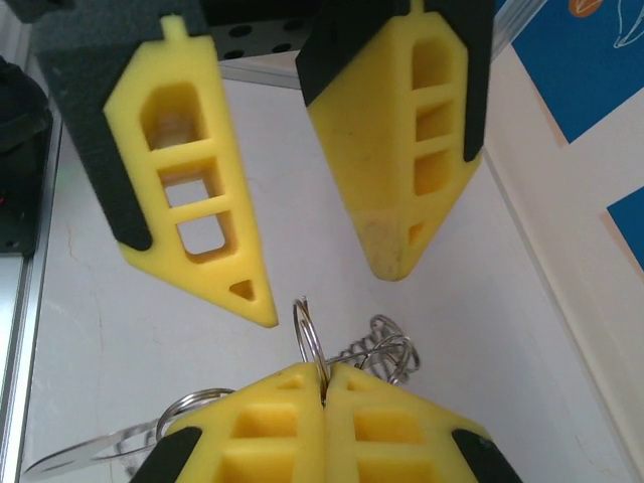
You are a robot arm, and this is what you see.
Q1. What's the depth to the surface at (x=155, y=151)?
A1. 6.9 centimetres

Q2. Order the surface at (x=393, y=127) and the surface at (x=616, y=275) by distance to the camera: which is closest?
A2. the surface at (x=393, y=127)

Q3. Which is closest to the camera between the surface at (x=472, y=140) and the surface at (x=67, y=76)?
A3. the surface at (x=67, y=76)

Q4. Depth reading at the surface at (x=56, y=348)?
A4. 37.5 centimetres

Q5. What is the distance between the camera and the surface at (x=382, y=424)?
A5. 7.2 centimetres

